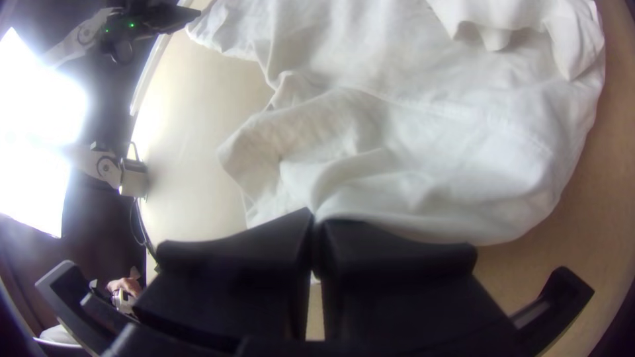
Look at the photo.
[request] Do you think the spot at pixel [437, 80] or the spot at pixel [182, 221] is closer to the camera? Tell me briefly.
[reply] the spot at pixel [437, 80]
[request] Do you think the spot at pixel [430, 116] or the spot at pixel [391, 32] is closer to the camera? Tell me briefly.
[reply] the spot at pixel [430, 116]
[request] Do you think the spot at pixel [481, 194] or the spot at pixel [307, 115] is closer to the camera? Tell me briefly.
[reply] the spot at pixel [481, 194]
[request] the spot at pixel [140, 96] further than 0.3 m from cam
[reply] Yes
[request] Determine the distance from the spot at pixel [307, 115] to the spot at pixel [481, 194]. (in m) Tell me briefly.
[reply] 0.114 m
